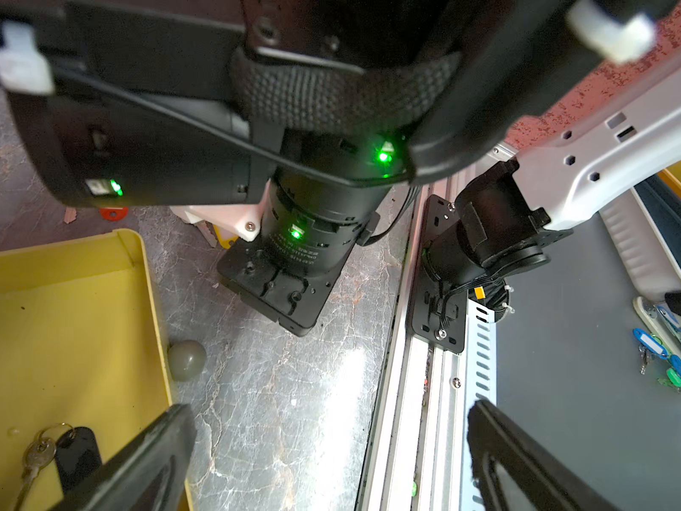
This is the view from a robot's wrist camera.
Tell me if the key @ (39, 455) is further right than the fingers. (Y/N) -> N
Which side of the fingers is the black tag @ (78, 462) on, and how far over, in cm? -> left by 17.2 cm
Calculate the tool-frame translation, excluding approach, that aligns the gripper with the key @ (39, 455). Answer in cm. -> left by 19.7 cm, then down by 11.4 cm
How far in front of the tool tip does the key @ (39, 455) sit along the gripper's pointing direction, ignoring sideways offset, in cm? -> 5.3 cm
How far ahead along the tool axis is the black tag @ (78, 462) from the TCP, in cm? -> 5.3 cm
